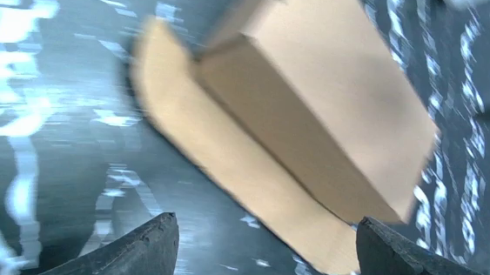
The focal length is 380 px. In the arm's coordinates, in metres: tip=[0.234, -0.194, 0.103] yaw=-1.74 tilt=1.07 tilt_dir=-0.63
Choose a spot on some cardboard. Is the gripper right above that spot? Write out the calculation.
Cardboard: pixel (290, 111)
Going straight down, the gripper lands at: (168, 211)
Error right in the image ~ 0.058 m
Error up in the image ~ 0.060 m
Image right, in the arm's axes = (cos(yaw), sin(yaw)) = (cos(-1.74), sin(-1.74)) = (-0.168, -0.986)
Image up, in the arm's axes = (-sin(yaw), cos(yaw)) = (0.986, -0.168)
Move = error right * image right + error up * image up = 0.058 * (-0.168, -0.986) + 0.060 * (0.986, -0.168) = (0.049, -0.067) m
Target = tip + move = (0.234, -0.194) + (0.049, -0.067) = (0.283, -0.261) m
Length of the move = sqrt(0.049**2 + (-0.067)**2) = 0.083 m
Lined up (within 0.02 m)? 0.083 >= 0.02, so no
